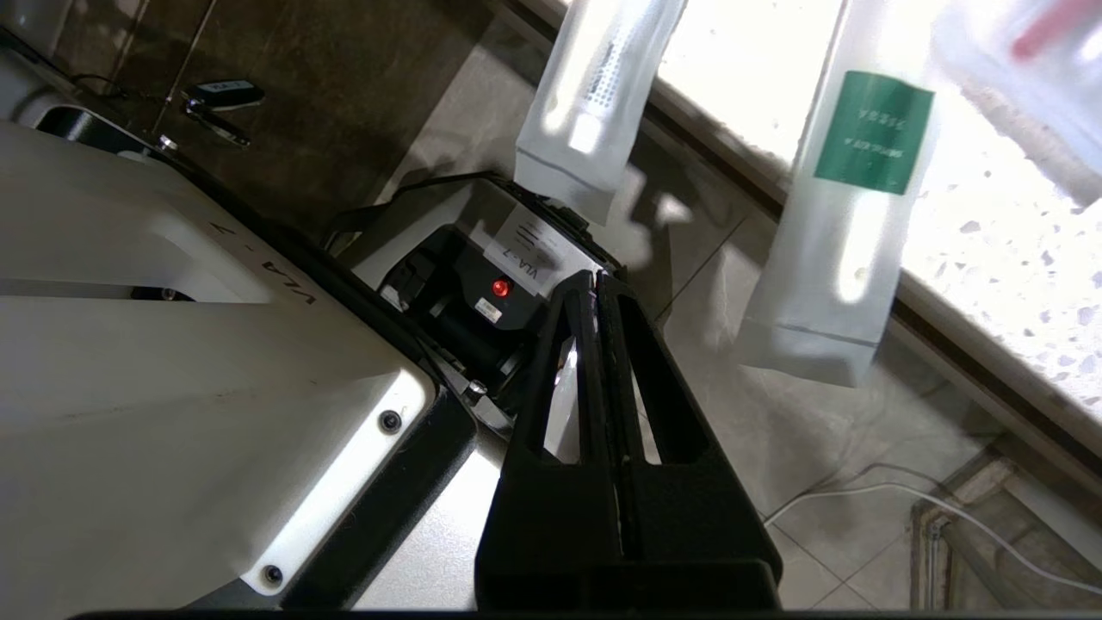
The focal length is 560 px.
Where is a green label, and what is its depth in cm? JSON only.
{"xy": [882, 113], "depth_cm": 14.9}
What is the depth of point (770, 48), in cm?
16.4
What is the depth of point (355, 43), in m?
0.76
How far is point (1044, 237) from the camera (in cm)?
15.8
